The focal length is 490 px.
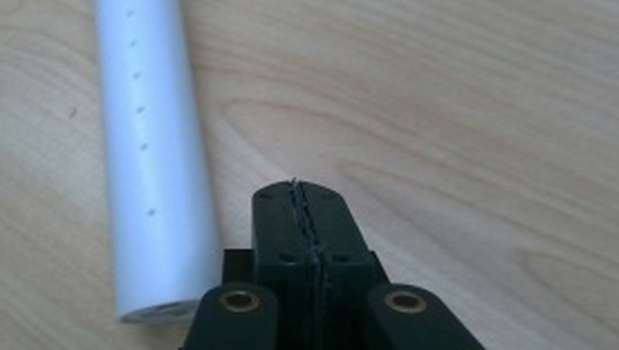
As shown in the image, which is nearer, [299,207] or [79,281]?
[299,207]

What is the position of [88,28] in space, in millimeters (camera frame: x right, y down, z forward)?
(-72, -48, 153)

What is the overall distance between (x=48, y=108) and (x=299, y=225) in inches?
3.85

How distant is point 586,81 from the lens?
149mm

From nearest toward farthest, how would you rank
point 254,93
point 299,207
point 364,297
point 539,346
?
point 364,297 < point 299,207 < point 539,346 < point 254,93

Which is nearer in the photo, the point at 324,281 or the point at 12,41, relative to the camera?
the point at 324,281

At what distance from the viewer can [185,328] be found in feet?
0.382

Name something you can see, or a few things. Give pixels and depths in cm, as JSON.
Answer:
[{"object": "toothbrush", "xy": [142, 124], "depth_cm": 12.0}]

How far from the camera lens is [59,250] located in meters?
0.124

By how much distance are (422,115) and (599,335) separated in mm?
69

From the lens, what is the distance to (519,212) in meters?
0.133

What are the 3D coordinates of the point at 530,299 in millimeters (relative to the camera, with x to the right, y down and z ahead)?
(53, 30, 124)

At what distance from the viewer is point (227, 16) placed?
155 millimetres

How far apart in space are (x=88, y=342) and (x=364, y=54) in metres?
0.112

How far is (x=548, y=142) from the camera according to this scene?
5.55 inches

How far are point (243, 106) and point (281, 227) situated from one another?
6.4 centimetres

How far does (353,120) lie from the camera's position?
0.142 metres

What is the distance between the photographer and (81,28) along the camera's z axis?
153 millimetres
